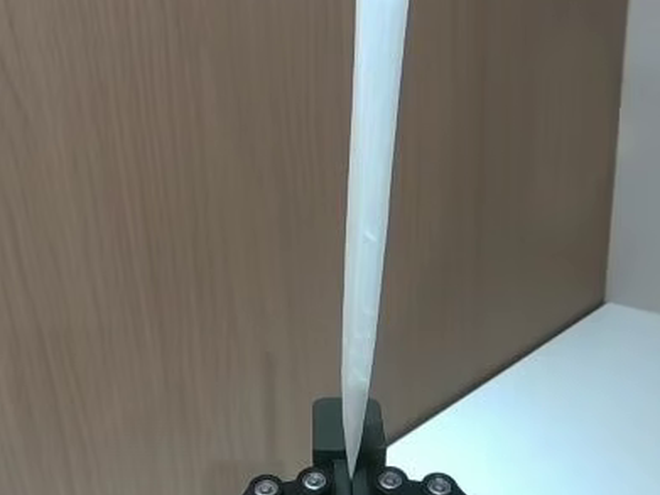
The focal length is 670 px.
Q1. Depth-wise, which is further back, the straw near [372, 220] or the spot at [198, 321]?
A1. The spot at [198, 321].

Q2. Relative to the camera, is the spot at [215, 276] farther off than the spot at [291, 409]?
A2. Nope.

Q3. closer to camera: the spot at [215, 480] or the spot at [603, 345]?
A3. The spot at [215, 480].

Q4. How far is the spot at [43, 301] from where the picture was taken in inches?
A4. 13.0 inches.

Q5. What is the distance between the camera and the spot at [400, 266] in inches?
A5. 20.9 inches.

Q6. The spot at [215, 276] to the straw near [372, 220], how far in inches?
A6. 10.9 inches.

